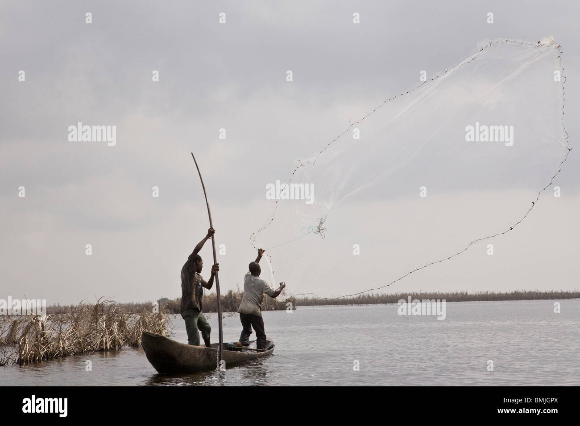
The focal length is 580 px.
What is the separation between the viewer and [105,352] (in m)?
20.4

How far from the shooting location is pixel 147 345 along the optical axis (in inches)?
510

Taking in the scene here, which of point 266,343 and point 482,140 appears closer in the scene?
point 482,140

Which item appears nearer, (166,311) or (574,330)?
(166,311)

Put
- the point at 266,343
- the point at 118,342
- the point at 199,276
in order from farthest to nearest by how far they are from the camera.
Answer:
the point at 118,342, the point at 266,343, the point at 199,276

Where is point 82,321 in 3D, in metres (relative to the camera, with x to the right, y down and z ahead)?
(-7.20, 3.79, 20.09)

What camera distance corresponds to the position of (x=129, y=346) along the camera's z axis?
22750 mm

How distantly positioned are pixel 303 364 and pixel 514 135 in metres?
9.09

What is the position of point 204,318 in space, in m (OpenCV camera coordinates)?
(-2.08, 2.55, 13.99)

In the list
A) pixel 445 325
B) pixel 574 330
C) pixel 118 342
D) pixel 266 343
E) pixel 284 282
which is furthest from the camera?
pixel 445 325

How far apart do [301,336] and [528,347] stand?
11063 mm

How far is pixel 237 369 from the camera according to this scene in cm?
1470

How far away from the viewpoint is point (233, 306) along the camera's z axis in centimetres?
4609

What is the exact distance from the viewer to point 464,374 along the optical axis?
1441cm

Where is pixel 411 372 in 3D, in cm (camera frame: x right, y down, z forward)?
(310, 407, 1475)

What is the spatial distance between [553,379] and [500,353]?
5.70 m

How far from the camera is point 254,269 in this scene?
15.1m

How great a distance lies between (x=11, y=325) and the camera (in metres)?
19.4

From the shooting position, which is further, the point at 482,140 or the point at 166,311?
the point at 166,311

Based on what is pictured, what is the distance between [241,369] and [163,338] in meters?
2.82

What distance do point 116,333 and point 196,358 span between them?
8435 mm

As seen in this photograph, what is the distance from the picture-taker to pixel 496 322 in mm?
40906

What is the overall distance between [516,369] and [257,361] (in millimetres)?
6964
